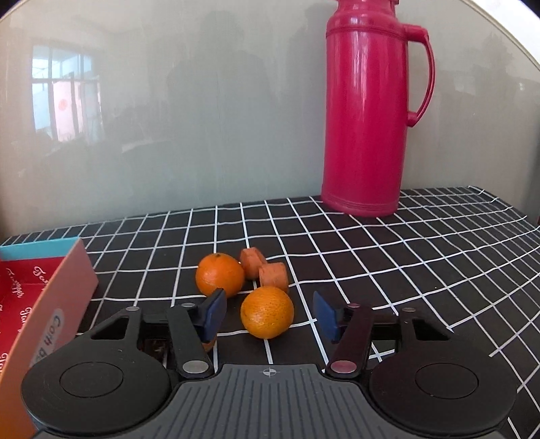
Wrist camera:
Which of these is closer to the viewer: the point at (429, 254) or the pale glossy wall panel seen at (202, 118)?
point at (429, 254)
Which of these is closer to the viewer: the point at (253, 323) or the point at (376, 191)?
point at (253, 323)
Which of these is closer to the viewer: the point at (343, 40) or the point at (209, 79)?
point at (343, 40)
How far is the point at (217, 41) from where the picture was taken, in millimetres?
312
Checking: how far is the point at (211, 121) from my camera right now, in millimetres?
374
